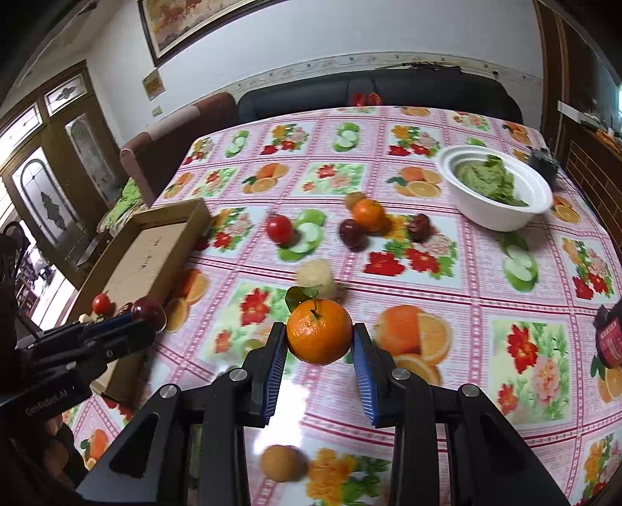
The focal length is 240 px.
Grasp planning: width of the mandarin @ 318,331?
3.2 cm
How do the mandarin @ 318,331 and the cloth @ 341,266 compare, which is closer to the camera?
the mandarin
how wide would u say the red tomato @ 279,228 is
2.9 cm
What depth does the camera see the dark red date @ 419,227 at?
22.5 cm
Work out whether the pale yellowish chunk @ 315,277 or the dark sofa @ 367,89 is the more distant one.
the dark sofa
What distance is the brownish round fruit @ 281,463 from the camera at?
11.1 cm
